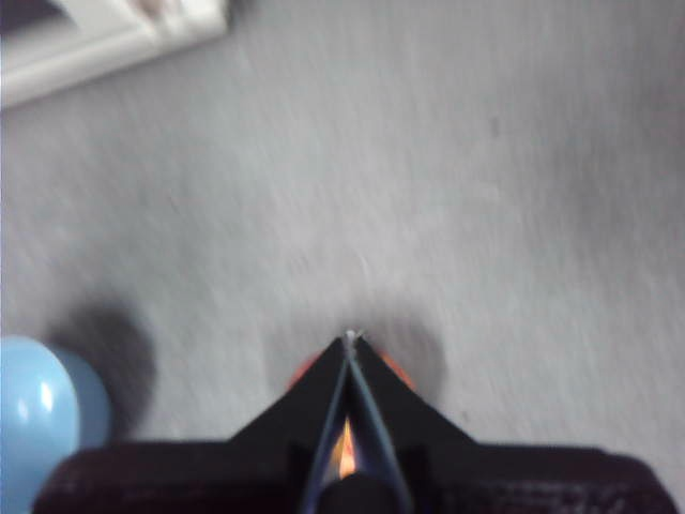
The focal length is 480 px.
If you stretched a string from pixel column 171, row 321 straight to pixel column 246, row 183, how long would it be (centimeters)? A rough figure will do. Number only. 12
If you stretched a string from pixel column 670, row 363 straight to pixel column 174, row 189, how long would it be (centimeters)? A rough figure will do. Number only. 36
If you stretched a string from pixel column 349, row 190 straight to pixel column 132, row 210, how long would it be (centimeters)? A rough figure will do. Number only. 19
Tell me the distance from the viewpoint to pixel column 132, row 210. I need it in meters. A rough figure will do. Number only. 0.40
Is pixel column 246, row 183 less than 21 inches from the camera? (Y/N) Y
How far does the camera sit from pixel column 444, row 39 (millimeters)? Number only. 344
